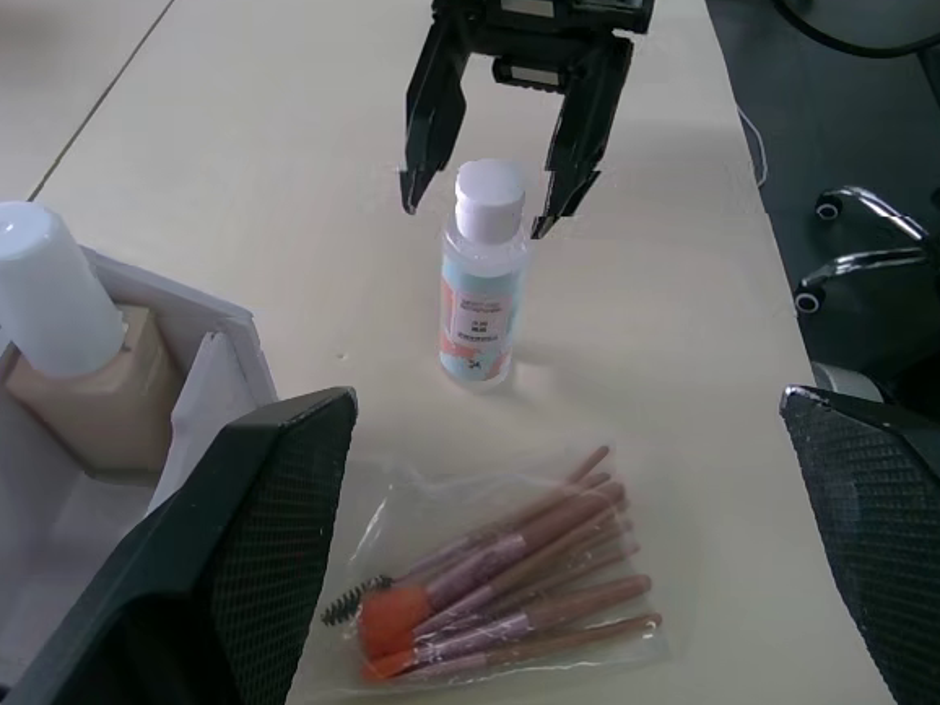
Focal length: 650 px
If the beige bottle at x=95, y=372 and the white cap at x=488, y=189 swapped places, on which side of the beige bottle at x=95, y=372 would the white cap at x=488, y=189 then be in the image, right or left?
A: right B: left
B
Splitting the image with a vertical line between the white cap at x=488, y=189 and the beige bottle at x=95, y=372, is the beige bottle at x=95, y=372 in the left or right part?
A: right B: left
B
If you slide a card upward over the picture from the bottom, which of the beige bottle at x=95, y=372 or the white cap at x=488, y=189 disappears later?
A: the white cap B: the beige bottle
A
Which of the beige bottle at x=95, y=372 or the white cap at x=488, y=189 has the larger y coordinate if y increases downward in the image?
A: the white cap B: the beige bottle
B
